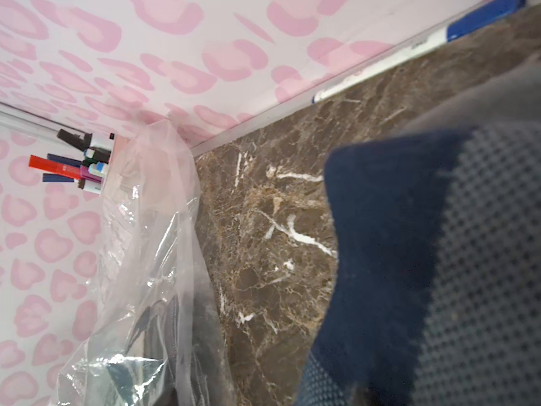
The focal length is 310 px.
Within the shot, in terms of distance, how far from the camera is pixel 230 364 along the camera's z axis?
0.264m

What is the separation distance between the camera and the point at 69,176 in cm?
43.8

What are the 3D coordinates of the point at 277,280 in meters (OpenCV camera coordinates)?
(0.005, 0.057, 0.238)

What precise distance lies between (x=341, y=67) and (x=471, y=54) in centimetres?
11.9

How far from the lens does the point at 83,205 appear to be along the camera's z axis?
71.7 centimetres

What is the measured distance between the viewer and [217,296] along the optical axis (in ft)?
1.039

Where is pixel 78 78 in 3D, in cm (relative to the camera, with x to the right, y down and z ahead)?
(-26.1, -15.5, 42.8)

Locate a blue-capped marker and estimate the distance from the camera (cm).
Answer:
(485,15), 16.3 cm

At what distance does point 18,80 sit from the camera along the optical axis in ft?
1.597

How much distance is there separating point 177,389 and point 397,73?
27.2 centimetres

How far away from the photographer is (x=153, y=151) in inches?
16.61

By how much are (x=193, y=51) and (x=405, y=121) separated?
0.685 feet

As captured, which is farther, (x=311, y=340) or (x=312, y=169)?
(x=312, y=169)

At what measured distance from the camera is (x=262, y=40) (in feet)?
0.859

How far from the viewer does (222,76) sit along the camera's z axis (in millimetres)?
328

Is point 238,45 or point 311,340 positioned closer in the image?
point 311,340

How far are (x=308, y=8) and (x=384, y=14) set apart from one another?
0.048 m
